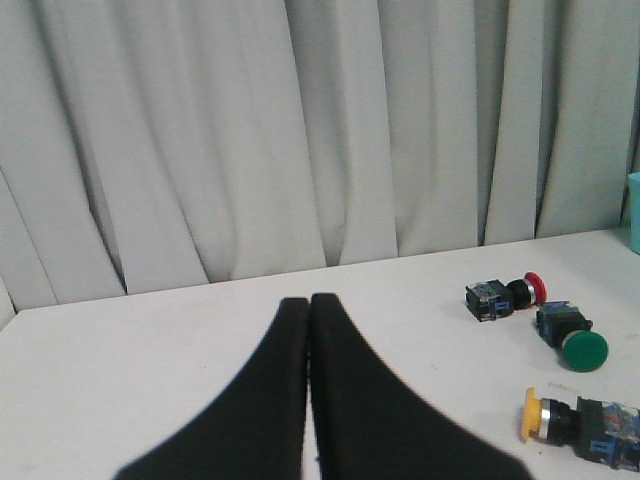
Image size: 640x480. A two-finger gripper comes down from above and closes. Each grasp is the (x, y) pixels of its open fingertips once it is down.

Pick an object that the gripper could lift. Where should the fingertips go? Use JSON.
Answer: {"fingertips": [[551, 367], [614, 356]]}

